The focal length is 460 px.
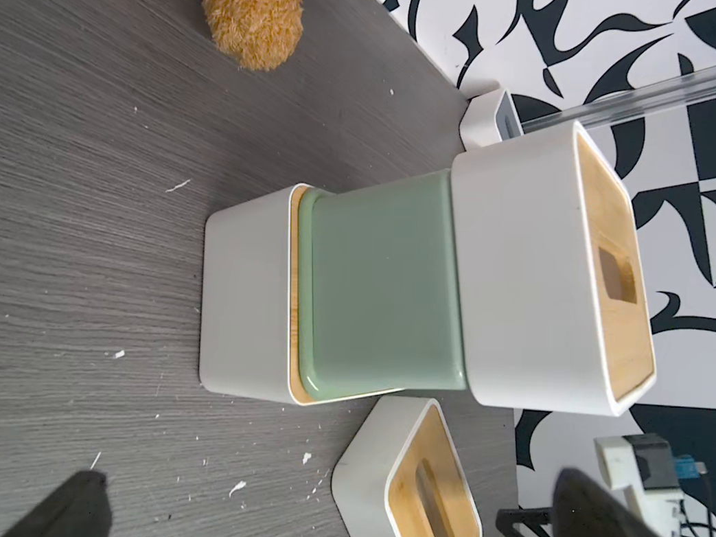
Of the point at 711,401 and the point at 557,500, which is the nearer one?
the point at 557,500

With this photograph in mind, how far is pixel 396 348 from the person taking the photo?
249mm

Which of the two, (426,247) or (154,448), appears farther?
(154,448)

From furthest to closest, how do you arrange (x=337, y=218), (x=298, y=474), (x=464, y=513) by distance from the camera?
(x=464, y=513) > (x=298, y=474) > (x=337, y=218)

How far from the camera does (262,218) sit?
11.72 inches

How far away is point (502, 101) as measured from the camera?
0.79 m

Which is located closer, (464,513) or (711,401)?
(464,513)

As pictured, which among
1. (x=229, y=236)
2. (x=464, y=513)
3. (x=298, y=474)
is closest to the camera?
(x=229, y=236)

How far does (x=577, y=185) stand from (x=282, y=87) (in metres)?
0.30

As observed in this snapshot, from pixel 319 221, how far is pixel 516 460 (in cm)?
75.5

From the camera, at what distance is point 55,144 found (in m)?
0.26

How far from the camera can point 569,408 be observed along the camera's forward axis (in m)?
0.21

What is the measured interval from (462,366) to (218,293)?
0.573ft

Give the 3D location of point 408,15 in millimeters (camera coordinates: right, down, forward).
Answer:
(74, -357, 681)

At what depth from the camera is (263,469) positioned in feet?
1.21

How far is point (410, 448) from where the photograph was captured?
0.44m

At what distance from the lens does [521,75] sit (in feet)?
2.68

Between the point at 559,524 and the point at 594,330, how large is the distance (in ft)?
0.38

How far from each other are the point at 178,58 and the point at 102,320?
19.2 cm

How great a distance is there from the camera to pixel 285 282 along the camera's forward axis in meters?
0.28

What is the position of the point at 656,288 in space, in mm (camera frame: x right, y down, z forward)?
(487, 27, 809)

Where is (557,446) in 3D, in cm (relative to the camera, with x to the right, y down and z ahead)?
(34.0, 28.4, 84.9)

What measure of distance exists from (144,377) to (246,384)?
68mm
